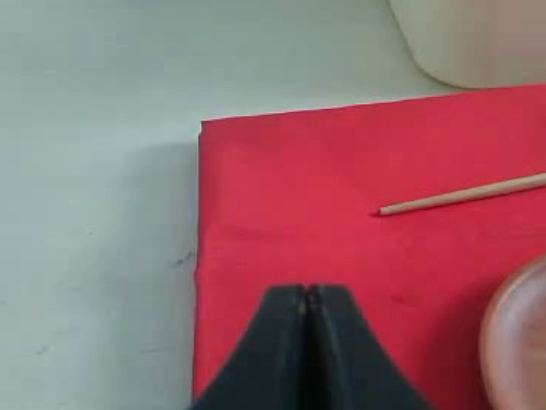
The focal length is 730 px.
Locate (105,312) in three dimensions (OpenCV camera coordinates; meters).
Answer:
(-0.076, 0.048, 0.343)

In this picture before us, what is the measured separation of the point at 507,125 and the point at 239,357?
358 mm

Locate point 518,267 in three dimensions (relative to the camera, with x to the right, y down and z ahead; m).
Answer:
(0.113, 0.029, 0.337)

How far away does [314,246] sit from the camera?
35.1 cm

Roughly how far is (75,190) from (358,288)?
0.18 metres

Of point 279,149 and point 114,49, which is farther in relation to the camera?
point 114,49

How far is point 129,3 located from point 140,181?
25.3 centimetres

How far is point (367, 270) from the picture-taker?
1.112 ft

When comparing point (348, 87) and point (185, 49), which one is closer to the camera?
point (348, 87)

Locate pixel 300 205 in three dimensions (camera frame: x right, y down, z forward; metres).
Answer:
(0.014, 0.000, 0.374)

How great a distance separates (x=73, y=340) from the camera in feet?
1.09

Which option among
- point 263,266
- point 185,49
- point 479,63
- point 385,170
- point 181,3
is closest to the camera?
point 263,266

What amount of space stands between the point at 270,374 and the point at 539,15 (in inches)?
15.96

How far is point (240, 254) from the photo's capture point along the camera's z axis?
0.35 metres

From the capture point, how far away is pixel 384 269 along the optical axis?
339 millimetres

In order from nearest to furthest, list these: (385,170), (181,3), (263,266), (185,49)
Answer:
(263,266), (385,170), (185,49), (181,3)

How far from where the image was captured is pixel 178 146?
44.3cm

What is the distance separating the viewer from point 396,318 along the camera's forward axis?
317 millimetres

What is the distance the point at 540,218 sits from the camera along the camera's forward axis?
1.187 feet

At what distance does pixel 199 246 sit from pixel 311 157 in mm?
87

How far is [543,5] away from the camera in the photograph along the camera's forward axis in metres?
0.43

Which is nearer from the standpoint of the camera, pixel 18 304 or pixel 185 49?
pixel 18 304

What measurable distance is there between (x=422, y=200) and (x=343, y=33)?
0.721 feet
